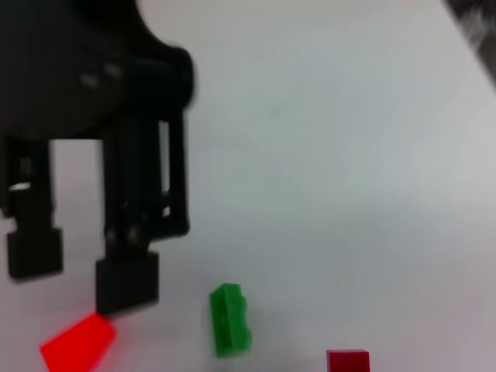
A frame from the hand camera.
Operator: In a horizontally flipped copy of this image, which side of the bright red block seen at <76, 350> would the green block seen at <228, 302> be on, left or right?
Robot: left
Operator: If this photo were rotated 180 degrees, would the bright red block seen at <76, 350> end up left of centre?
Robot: no
